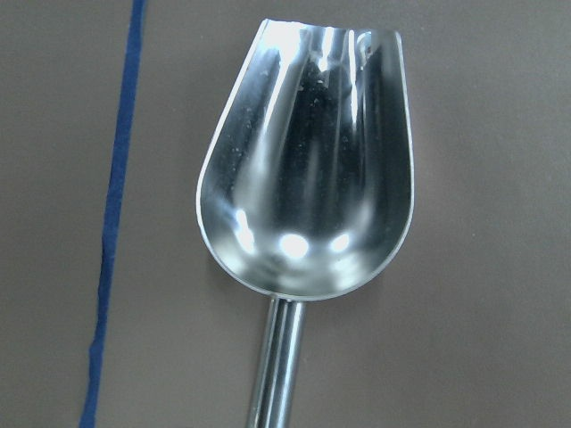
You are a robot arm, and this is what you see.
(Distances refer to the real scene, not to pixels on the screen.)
Say how far pixel x=449, y=40 is from pixel x=305, y=176. Round it. Write numbers in words.
Answer:
Eleven centimetres.
Please report the distance between the lens and pixel x=144, y=327. Round it. Write numbers in words.
Answer:
Twenty-four centimetres.
From where this photo was taken, how far away is pixel x=305, y=176? Round it. Write numbers in words.
Answer:
Twenty-two centimetres.
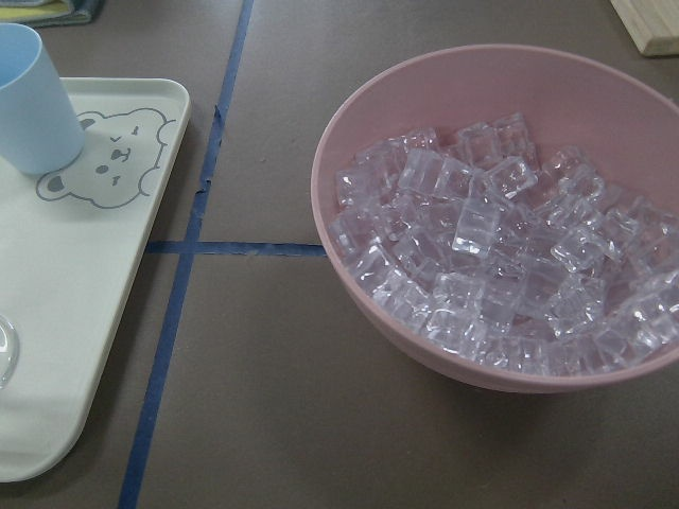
Say how far pixel x=57, y=283 is from pixel x=629, y=257. Round it. Write numbers in words.
Answer:
Thirty-five centimetres.
Please report the distance between the lens and pixel x=184, y=386. Round it. Write numbers in words.
Answer:
Twenty-nine centimetres.
From where this photo was taken, how far away is pixel x=629, y=257? Round it. Write numbers in words.
Answer:
Twenty-six centimetres.
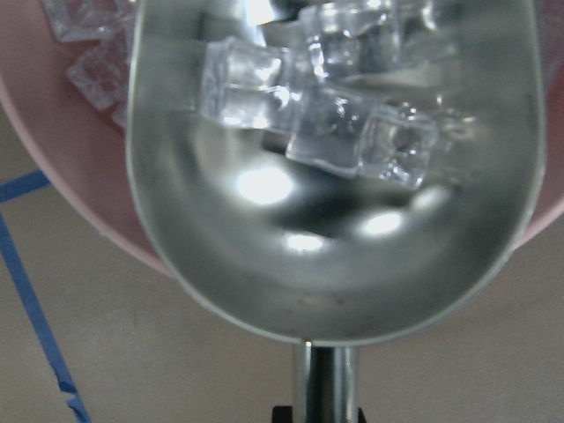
Say how far pixel x=232, y=118 is from pixel x=373, y=224. Round it. Write numbers in words.
Answer:
Five centimetres.
Please report the distance between the lens and pixel x=456, y=270. Round it. Write numbers in words.
Answer:
Eleven centimetres.
From where this photo was taken, how far away is pixel x=99, y=287? Round it. Write numbers in words.
Answer:
Twenty-four centimetres.
